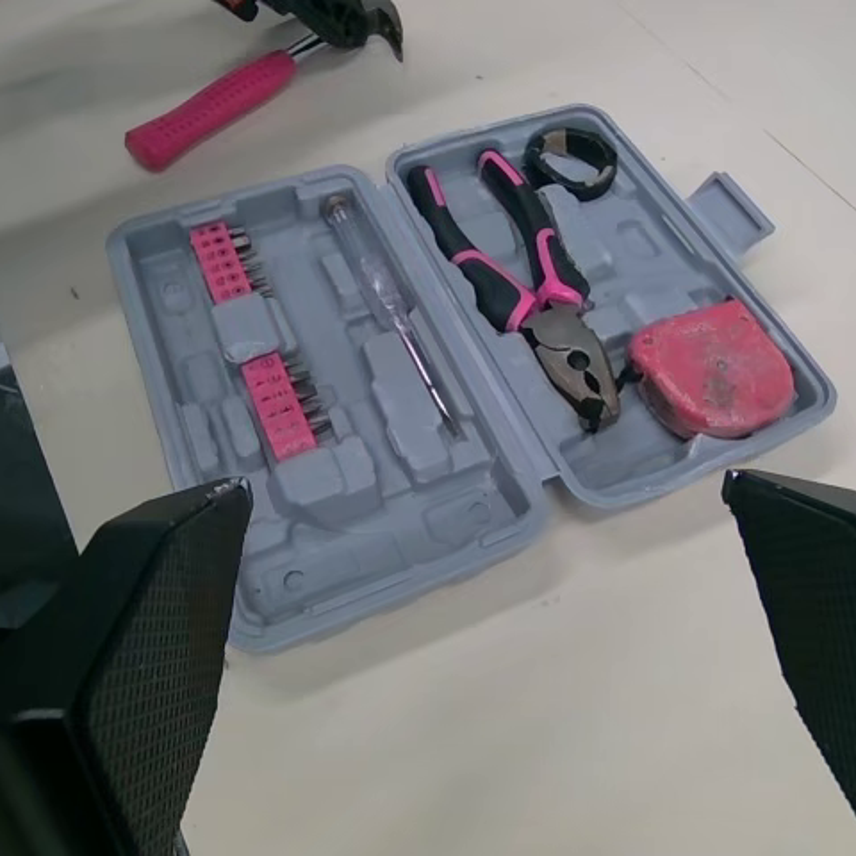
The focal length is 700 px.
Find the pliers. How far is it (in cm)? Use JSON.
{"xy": [518, 288], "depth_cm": 30.2}
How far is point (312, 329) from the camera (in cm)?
30.0
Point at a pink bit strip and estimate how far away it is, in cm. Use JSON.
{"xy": [277, 409], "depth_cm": 27.2}
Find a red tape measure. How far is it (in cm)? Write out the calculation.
Position in the image: (712, 366)
Endpoints: (648, 400), (779, 348)
Size in pixels = sqrt((779 - 648)**2 + (400 - 348)**2) = 141 px
True size ~ 6.0 cm
Distance from the camera = focal length * true size / size in pixels = 700 * 6.0 / 141 = 29.8 cm
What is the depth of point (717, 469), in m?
0.279
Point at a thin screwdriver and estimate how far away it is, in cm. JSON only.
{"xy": [393, 314], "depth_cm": 29.9}
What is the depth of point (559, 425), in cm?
27.4
